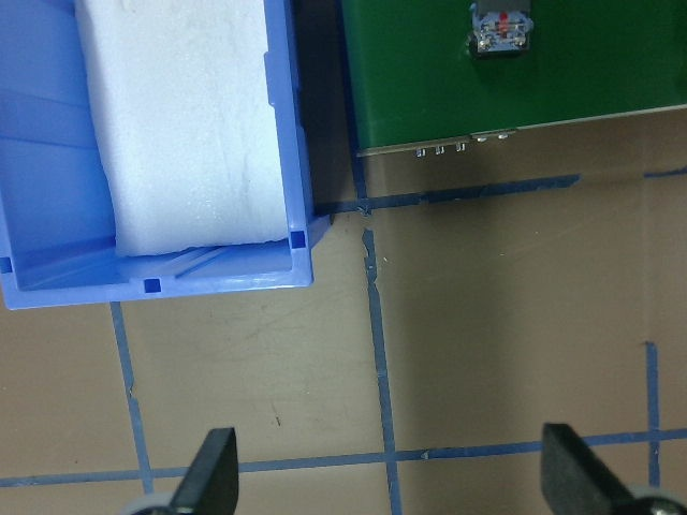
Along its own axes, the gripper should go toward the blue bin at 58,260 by 8.7 in to the left and 1.3 in up.
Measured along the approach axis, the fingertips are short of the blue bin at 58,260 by 7.9 in.
